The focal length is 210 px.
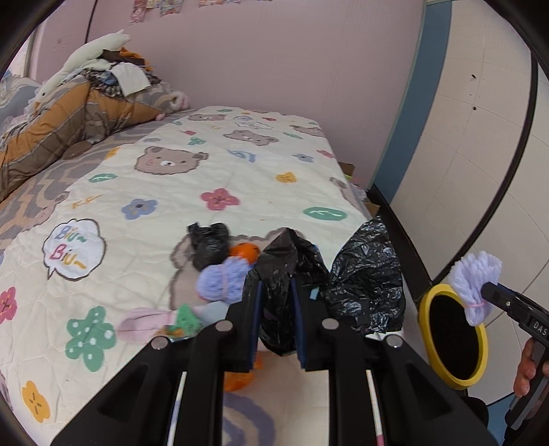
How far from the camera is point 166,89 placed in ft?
3.44

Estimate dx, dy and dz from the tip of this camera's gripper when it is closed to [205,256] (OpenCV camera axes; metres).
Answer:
(-0.093, -0.003, 0.143)

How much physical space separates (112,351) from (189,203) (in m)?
0.32

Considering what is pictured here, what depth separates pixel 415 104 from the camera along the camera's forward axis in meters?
1.08

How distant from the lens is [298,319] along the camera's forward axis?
82 mm

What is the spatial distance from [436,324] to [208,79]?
192.0 centimetres

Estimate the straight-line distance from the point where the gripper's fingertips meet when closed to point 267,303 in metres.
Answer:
0.02

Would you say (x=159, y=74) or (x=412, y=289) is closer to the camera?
(x=412, y=289)

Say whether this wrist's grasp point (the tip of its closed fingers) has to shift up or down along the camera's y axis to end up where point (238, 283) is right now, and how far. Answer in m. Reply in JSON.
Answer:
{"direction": "down", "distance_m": 0.024}

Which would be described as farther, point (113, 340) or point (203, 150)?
point (203, 150)

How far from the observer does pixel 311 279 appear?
0.13m

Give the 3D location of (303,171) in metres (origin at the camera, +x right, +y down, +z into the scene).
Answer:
(0.086, -0.183, 0.604)

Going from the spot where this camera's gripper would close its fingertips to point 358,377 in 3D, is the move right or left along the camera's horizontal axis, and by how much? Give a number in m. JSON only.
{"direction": "right", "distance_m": 0.025}

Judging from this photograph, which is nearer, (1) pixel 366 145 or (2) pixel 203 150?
(2) pixel 203 150

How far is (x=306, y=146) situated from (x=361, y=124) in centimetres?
95.8

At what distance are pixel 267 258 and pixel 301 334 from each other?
0.06 metres

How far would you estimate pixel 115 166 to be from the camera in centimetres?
49.9

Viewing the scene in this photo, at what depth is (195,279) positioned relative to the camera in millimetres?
283

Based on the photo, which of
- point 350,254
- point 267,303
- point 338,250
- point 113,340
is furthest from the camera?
point 338,250

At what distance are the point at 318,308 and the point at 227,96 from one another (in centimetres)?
170.6

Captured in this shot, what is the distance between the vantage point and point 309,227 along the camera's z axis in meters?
0.41

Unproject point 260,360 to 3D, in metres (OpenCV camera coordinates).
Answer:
(-0.016, 0.146, 0.212)

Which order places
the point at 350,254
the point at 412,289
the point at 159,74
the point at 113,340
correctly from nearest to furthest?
the point at 350,254 < the point at 113,340 < the point at 412,289 < the point at 159,74

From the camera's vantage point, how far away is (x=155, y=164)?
0.53 metres

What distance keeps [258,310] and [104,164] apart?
73.9 cm

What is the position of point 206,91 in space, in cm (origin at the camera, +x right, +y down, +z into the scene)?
(-52.9, -110.4, 131.0)

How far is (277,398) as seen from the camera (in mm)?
178
